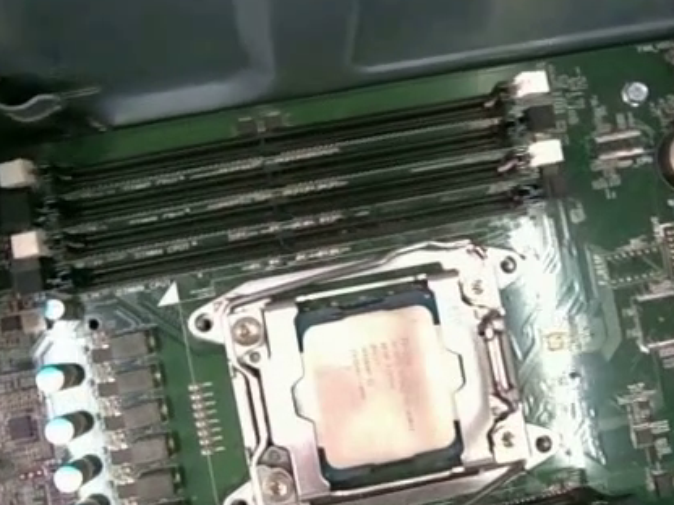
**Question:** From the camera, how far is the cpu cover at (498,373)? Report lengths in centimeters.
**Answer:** 18.9 centimeters.

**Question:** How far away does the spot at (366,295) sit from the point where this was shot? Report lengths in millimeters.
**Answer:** 191 millimeters.

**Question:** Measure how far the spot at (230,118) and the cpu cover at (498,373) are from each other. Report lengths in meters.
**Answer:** 0.112 meters.

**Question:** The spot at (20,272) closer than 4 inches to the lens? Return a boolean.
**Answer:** False

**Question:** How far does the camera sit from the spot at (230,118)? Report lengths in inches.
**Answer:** 7.9 inches.

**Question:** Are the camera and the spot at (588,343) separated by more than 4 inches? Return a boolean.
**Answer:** True

